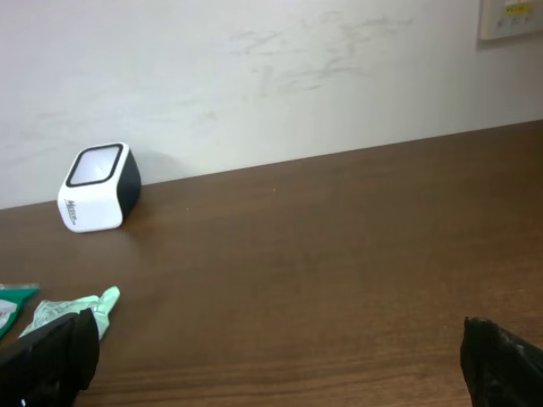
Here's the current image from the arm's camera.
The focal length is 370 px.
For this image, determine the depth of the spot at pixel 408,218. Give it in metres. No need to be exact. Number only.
0.42
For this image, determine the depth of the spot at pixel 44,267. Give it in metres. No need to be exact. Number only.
0.46
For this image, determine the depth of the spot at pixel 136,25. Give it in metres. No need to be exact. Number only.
0.52
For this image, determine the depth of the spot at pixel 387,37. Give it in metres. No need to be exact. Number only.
0.54
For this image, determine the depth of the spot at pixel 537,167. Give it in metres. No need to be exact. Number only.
0.47
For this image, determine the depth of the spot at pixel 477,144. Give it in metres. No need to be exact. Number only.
0.56
